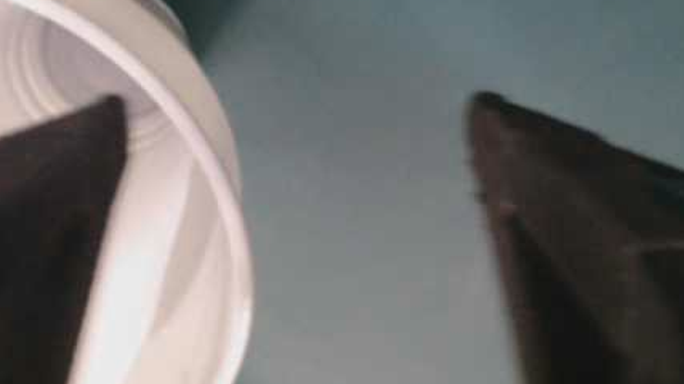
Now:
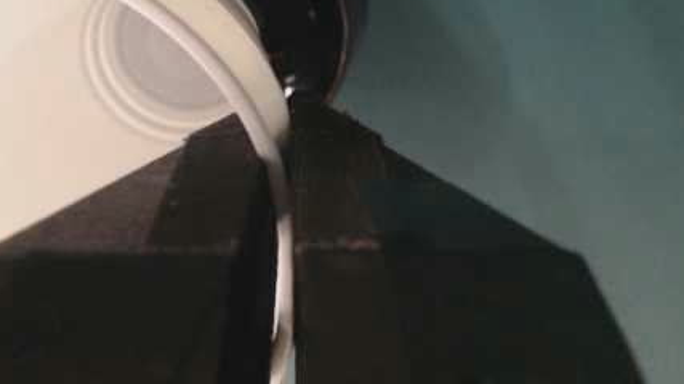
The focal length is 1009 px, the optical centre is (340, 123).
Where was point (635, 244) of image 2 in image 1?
[550, 85]
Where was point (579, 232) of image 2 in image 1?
[453, 75]
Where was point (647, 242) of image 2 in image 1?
[572, 81]
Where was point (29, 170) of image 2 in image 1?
out of view
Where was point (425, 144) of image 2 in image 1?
out of view
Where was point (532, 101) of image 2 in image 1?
out of view
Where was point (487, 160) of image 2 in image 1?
out of view
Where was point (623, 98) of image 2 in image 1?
out of view
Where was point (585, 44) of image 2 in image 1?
out of view
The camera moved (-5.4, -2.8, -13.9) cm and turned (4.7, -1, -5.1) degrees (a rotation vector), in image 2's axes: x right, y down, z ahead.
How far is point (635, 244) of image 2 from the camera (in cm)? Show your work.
Same point in image 1: (550, 85)
Lens distortion: small
With the camera's turn undone = (550, 85) rotated by (-4.7, 1, 5.1) degrees = (568, 187)
Disparity in x = 568 - 635 = -67 px
Pixels from centre = 568 - 340 = 228 px
Depth = (focal length * move right - pixels from centre * move ahead) / disparity = (1009 * (-5.4) - 228 * (-13.9)) / (-67) = (-5448.6 - (-3169.2)) / (-67) = -2279.4 / (-67) = 34.0 cm
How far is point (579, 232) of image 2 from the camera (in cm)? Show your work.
Same point in image 1: (453, 75)
Lens distortion: small
With the camera's turn undone = (453, 75) rotated by (-4.7, 1, 5.1) degrees = (471, 169)
Disparity in x = 471 - 579 = -108 px
Pixels from centre = 471 - 340 = 131 px
Depth = (focal length * move right - pixels from centre * move ahead) / disparity = (1009 * (-5.4) - 131 * (-13.9)) / (-108) = (-5448.6 - (-1820.9)) / (-108) = -3627.7 / (-108) = 33.6 cm
